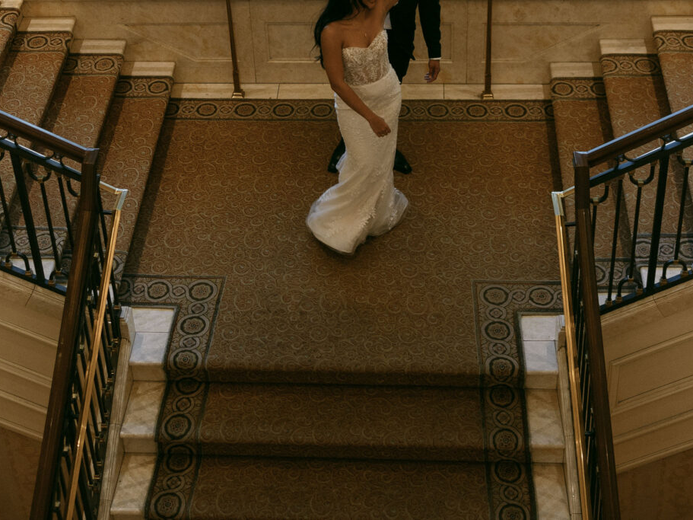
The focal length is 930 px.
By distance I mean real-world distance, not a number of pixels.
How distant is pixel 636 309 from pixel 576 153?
3.35 ft

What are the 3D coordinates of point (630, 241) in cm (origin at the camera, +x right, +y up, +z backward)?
(163, 11, -531)

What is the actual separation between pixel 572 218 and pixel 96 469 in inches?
120

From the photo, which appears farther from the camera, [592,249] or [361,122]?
[361,122]

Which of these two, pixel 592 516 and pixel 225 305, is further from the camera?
pixel 225 305

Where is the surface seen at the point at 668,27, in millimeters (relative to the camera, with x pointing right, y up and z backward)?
(2204, 1589, -6313)

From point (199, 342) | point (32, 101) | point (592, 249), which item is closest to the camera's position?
point (592, 249)

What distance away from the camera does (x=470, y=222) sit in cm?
558

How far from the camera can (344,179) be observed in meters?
5.24

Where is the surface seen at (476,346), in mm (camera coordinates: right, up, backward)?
(685, -457, -4870)

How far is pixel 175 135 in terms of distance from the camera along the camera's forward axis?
6306mm

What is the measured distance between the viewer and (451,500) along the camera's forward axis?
4563mm

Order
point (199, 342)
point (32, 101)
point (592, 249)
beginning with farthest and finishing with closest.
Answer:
point (32, 101)
point (199, 342)
point (592, 249)

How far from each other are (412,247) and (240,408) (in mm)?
1422

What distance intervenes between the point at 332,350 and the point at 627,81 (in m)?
2.92

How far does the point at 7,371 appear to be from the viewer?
522 centimetres

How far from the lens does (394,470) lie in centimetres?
472

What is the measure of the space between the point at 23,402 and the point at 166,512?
131 cm

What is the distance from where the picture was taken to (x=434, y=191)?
5.82 m

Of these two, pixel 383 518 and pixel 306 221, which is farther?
pixel 306 221

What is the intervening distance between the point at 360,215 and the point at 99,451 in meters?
1.91

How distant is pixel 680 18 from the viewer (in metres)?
6.37

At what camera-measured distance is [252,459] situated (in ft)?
15.7
